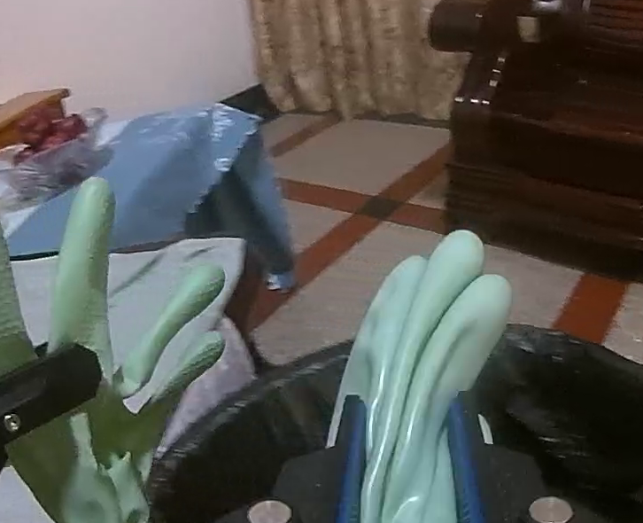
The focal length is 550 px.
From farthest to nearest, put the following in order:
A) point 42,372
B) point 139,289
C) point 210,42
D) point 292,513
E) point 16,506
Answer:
point 210,42 → point 139,289 → point 16,506 → point 42,372 → point 292,513

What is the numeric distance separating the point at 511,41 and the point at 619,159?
0.423 metres

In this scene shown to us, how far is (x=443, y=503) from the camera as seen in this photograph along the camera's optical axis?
10.5 centimetres

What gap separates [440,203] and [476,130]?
40.9 centimetres

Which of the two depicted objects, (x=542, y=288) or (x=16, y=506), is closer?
(x=16, y=506)

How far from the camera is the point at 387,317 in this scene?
135 millimetres

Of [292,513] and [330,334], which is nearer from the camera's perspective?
[292,513]

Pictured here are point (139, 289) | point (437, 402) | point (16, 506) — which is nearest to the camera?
point (437, 402)

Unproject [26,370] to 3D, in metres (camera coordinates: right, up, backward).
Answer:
(-0.087, -0.031, -0.139)

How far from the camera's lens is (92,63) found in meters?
2.002

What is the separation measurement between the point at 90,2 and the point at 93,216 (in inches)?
87.48

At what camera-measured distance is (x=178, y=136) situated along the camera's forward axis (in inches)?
39.32

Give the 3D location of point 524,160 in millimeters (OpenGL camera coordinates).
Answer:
(460, 236, -1170)

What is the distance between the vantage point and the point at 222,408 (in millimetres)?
343

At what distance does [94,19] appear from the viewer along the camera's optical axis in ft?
6.381

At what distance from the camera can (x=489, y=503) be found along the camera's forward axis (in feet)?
0.259

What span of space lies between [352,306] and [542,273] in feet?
1.513

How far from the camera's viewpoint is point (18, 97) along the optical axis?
1.723 m

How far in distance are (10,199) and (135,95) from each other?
1.472 m

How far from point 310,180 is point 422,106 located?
0.691 m

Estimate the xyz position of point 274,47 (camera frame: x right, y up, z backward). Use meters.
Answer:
(-0.263, 1.069, -2.591)

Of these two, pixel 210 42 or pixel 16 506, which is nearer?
pixel 16 506

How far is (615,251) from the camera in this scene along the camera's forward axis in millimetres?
1222
